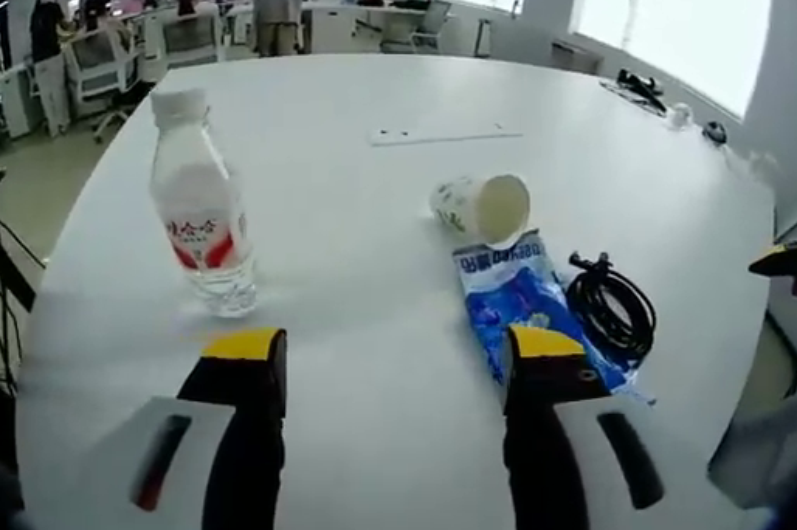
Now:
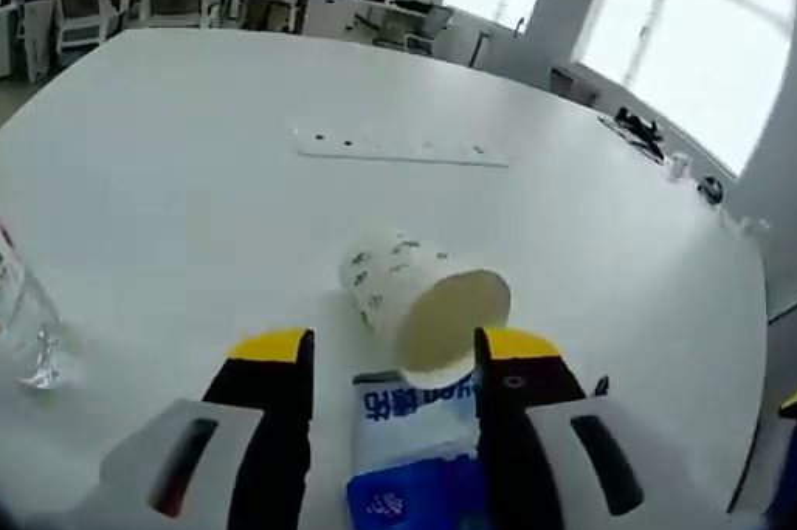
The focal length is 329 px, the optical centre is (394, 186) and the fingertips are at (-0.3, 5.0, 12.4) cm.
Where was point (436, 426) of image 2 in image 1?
[505, 274]
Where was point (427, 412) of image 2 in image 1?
[498, 267]
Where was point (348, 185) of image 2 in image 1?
[414, 160]
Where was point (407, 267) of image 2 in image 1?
[473, 180]
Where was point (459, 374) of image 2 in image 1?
[514, 239]
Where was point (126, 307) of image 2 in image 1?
[293, 248]
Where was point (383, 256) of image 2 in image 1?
[459, 181]
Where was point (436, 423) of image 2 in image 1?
[505, 271]
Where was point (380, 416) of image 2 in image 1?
[472, 271]
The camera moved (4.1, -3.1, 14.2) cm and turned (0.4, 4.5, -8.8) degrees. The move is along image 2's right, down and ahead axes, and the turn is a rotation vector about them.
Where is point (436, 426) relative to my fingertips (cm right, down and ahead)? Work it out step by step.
Match in image 1: (505, 274)
Lens distortion: too large to triangulate
Depth ~ 13.5 cm
Right of the camera ~ 2.2 cm
Down from the camera ~ 12.4 cm
Offset = (right, down, depth) - fingertips = (2.2, 12.4, 13.5) - (-0.3, 5.0, 12.4) = (2.5, 7.4, 1.1) cm
Would closing now pinch that exact spot? no
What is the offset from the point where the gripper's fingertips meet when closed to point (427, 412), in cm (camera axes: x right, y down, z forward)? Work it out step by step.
Match in image 1: (498, 267)
Lens distortion: too large to triangulate
Depth ~ 14.0 cm
Right of the camera ~ 1.7 cm
Down from the camera ~ 11.7 cm
Offset = (right, down, depth) - fingertips = (1.7, 11.7, 14.0) - (-0.3, 5.0, 12.4) = (2.0, 6.7, 1.6) cm
Would closing now pinch that exact spot? no
